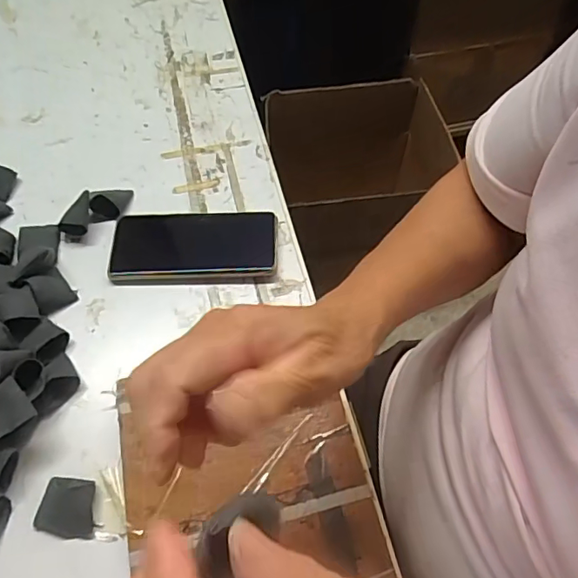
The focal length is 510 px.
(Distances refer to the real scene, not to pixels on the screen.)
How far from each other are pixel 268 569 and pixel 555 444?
0.172 metres

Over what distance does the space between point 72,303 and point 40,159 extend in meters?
0.196

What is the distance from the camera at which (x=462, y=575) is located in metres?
0.346

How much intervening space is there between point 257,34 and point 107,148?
2.525 feet

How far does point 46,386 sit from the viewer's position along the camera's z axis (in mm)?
417

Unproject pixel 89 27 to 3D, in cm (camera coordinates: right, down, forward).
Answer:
(-27.5, -36.2, 69.4)

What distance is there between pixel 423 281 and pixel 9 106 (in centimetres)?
56.0

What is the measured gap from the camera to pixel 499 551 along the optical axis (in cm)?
31.2

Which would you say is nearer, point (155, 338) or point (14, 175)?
point (155, 338)

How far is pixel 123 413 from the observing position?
1.377 ft

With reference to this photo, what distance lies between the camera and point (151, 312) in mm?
482

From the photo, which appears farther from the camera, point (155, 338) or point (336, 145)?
point (336, 145)

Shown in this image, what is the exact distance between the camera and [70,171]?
576 millimetres

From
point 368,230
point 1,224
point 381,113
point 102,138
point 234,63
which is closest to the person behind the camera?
point 1,224

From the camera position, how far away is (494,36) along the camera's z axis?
117.3 cm

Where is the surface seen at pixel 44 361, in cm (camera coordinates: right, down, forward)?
(-20.9, 6.1, 44.6)

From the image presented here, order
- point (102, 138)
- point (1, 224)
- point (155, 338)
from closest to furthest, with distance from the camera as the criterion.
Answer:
1. point (155, 338)
2. point (1, 224)
3. point (102, 138)

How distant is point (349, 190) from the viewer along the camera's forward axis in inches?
53.60

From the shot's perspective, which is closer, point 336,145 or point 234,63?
point 234,63

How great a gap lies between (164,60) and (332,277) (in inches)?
25.66

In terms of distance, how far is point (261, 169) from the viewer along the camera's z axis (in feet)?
1.878

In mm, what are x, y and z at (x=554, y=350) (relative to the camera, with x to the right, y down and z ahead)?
(133, 31, 253)

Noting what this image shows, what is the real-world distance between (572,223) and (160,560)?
226mm
